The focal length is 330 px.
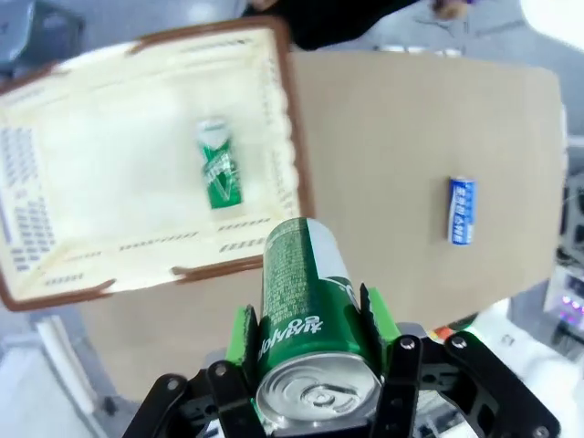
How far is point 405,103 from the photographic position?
1.774 ft

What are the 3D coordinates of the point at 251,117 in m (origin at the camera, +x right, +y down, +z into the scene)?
(-0.064, -0.163, 0.485)

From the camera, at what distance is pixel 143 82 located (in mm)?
432

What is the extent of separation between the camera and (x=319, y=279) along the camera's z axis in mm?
140

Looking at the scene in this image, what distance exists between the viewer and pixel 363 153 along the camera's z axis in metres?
0.55

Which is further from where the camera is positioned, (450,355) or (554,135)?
(554,135)

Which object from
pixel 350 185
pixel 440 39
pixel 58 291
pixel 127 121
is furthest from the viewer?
pixel 440 39

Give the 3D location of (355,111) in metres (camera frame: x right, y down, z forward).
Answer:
(0.104, -0.188, 0.526)

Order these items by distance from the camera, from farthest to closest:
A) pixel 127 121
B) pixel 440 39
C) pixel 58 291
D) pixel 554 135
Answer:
1. pixel 440 39
2. pixel 554 135
3. pixel 127 121
4. pixel 58 291

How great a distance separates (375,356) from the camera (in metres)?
0.11

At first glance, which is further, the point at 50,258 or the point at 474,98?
the point at 474,98

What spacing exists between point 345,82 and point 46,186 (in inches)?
20.41

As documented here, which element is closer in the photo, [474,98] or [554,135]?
[474,98]

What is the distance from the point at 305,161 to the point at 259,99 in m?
0.21

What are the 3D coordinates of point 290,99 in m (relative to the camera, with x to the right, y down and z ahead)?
(-0.002, -0.121, 0.306)

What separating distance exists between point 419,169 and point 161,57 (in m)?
0.47

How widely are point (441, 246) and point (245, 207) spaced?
1.326ft

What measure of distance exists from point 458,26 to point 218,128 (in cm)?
170.2

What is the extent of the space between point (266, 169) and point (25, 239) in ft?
1.23

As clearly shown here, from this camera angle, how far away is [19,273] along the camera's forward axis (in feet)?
1.03

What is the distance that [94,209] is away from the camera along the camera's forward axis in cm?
46.2

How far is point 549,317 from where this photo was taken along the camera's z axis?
233.4 centimetres

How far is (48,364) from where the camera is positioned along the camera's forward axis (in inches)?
48.38
